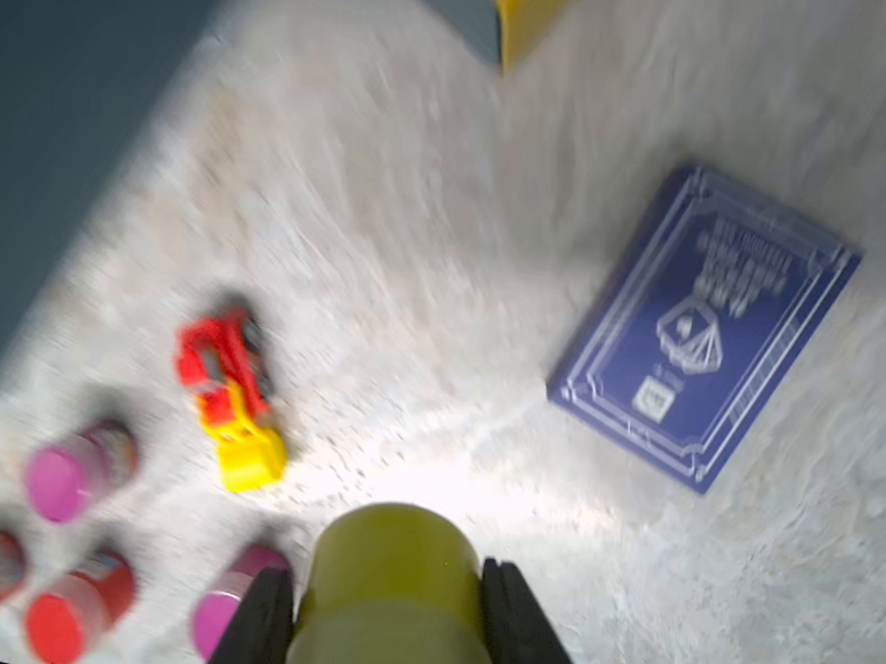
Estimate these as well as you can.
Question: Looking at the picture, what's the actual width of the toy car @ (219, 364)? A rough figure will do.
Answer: 3 cm

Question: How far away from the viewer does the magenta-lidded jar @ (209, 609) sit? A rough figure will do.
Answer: 21 cm

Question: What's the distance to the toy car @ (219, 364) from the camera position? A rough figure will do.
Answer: 22 cm

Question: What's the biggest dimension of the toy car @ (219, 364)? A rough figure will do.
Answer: 7 cm

